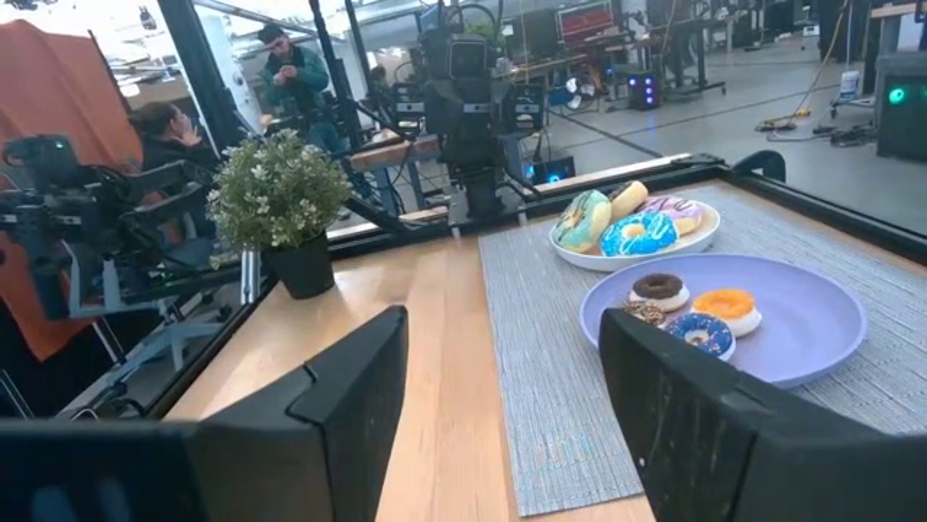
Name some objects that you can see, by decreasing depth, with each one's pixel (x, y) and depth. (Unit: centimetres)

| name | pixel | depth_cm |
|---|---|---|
| black computer tower | [643, 87] | 495.8 |
| orange curtain | [49, 83] | 245.1 |
| potted plant | [278, 196] | 58.5 |
| chocolate donut | [627, 197] | 58.1 |
| green frosted donut | [581, 225] | 55.4 |
| pink frosted donut | [687, 216] | 54.9 |
| blue frosted donut | [645, 232] | 51.0 |
| white bowl | [700, 239] | 49.9 |
| chocolate donut | [669, 293] | 41.4 |
| orange frosted donut | [735, 306] | 36.6 |
| purple plate | [810, 324] | 35.5 |
| gray woven placemat | [567, 448] | 30.9 |

